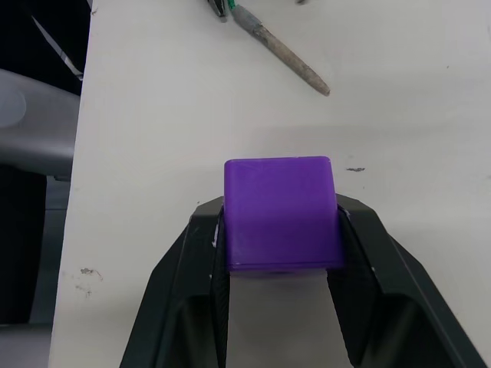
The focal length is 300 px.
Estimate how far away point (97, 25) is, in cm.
14.0
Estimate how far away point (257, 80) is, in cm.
13.0
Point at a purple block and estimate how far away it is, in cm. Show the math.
Position in the image: (280, 206)
Opposite edges: (280, 157), (284, 269)
Size in the image = √((284 - 280)² + (269 - 157)²) = 112 px
Actual size ≈ 2.9 cm
Distance from the camera = focal length · actual size / size in the image = 300 · 2.9 / 112 = 7.8 cm
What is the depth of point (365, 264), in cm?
6.3
